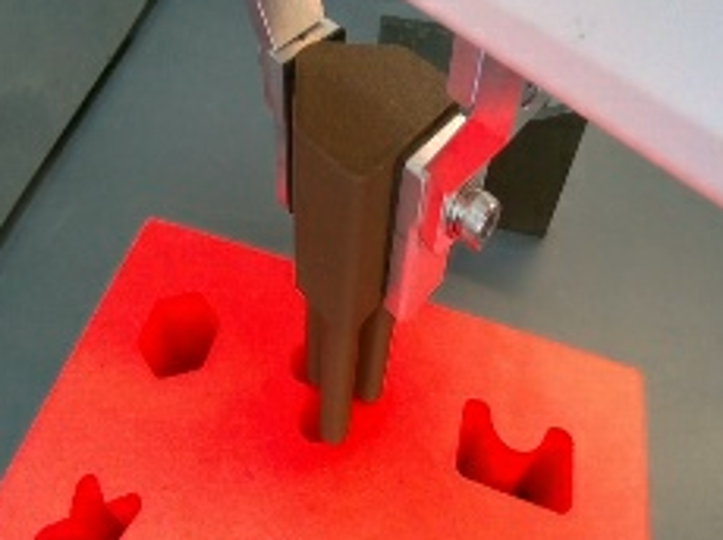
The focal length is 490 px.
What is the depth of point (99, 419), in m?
0.197
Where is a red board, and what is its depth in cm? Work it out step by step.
Pixel: (152, 431)
Edges: (4, 475), (645, 475)
Span in the image = 645 - 4 = 641 px
Real span ≈ 24.2 cm
Depth = focal length × real span / span in the image = 490 × 24.2 / 641 = 18.5 cm
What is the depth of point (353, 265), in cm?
13.0
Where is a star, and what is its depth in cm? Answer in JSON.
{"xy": [83, 535], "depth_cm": 19.1}
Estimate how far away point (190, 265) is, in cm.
23.1
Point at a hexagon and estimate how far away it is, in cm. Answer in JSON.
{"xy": [180, 328], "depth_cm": 23.4}
